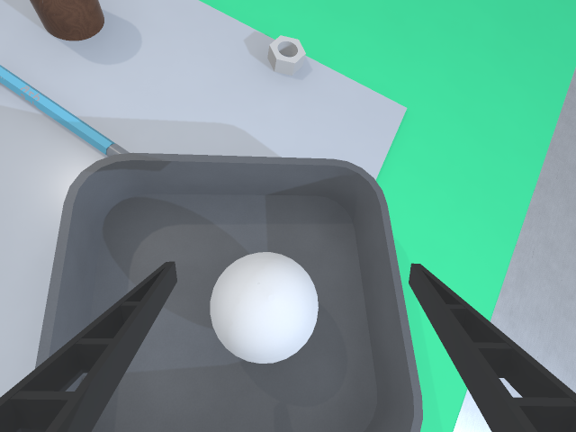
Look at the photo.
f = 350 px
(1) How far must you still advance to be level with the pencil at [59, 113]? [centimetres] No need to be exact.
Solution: 12
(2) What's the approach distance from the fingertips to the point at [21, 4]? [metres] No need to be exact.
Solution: 0.19
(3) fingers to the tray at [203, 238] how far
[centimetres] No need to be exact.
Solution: 11
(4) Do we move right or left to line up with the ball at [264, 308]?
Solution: left
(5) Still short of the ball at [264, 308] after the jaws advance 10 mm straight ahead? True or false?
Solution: true
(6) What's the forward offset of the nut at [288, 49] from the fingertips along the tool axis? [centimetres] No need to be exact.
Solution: 21
